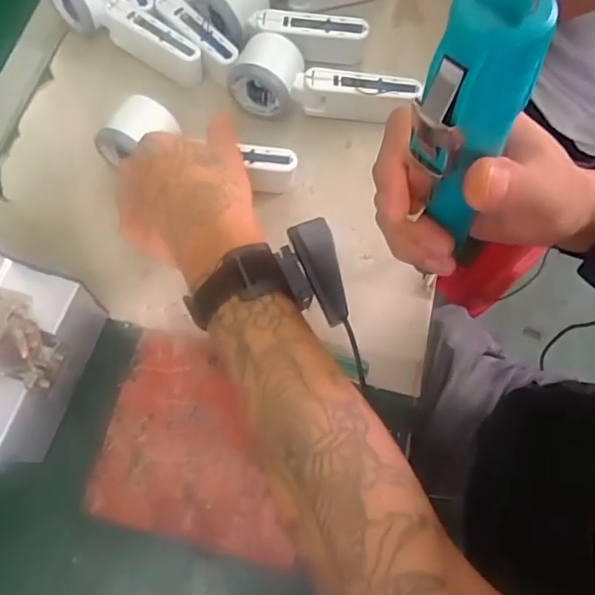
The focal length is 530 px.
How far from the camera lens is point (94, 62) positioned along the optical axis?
0.50m

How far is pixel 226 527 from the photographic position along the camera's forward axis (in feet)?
1.11

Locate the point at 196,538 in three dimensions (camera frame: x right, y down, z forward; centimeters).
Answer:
(-6.6, 15.4, 33.8)

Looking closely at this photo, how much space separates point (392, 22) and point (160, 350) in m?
0.40

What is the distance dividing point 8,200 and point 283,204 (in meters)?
0.24

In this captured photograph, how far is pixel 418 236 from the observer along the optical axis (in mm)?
263

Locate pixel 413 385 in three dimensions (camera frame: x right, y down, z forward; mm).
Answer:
(89, 68, 416)

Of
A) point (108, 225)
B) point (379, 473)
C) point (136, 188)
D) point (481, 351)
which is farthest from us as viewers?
point (481, 351)

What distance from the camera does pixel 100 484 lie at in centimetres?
34.5

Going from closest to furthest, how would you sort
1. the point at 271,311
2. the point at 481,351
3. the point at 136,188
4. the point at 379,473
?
the point at 379,473
the point at 271,311
the point at 136,188
the point at 481,351

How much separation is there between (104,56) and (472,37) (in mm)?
434

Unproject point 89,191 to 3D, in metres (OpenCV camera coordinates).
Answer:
(-0.185, -0.094, 0.454)

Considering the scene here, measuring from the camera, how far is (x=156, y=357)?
0.37 m

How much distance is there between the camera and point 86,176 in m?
0.46

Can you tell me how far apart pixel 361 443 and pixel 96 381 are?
23.1 centimetres

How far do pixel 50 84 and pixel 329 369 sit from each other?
39.2 cm

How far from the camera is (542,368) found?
0.61 metres

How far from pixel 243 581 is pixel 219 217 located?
0.820 ft

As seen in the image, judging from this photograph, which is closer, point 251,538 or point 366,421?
point 366,421

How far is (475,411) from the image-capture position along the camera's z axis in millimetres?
536

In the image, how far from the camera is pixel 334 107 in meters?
0.47

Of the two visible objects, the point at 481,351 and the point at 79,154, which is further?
the point at 481,351

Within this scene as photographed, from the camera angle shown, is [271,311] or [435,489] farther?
[435,489]
